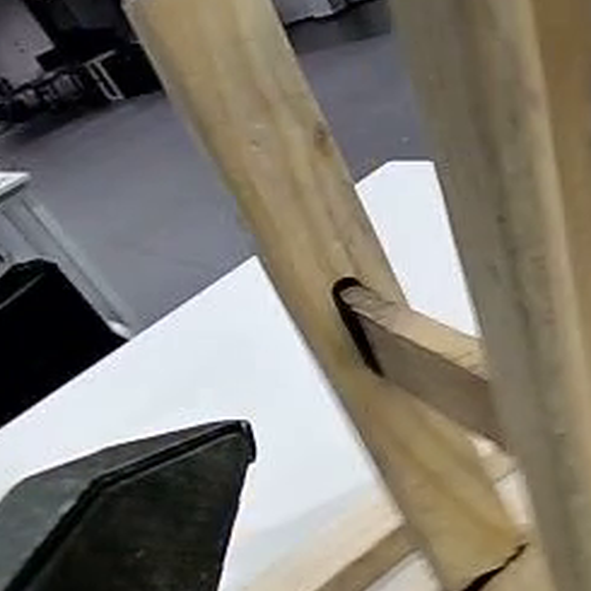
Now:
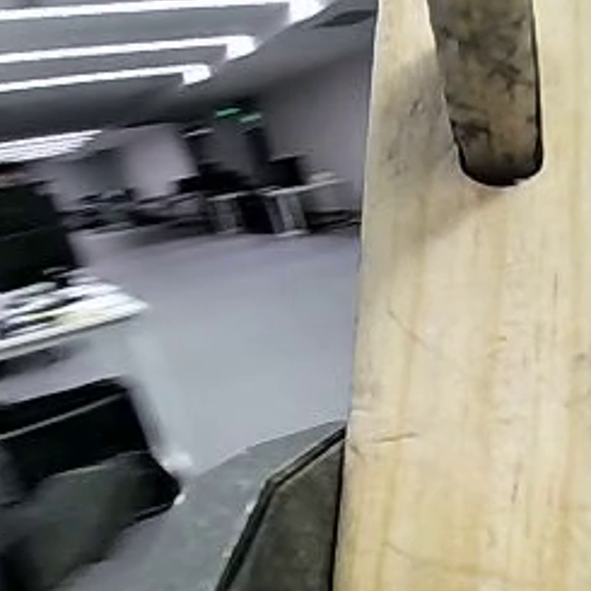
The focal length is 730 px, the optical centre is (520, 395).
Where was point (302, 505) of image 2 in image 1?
on the gripper
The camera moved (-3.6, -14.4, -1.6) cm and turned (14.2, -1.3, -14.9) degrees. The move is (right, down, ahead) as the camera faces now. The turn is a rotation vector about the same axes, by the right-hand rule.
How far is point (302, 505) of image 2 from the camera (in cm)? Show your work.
Same point in image 1: it moves with the camera, so can't triangulate
Estimated depth ≈ 7.7 cm
